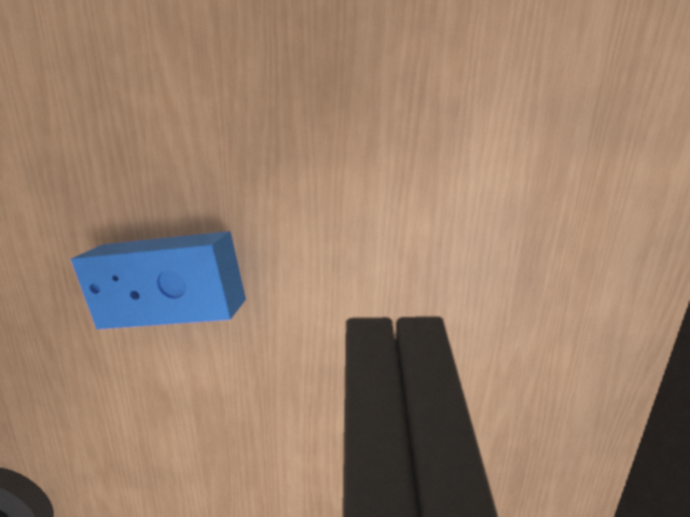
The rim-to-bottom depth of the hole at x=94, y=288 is 0.005 meters.
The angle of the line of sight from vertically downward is 20 deg.
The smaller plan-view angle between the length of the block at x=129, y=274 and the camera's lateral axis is 7 deg.
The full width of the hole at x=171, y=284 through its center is 0.020 meters.
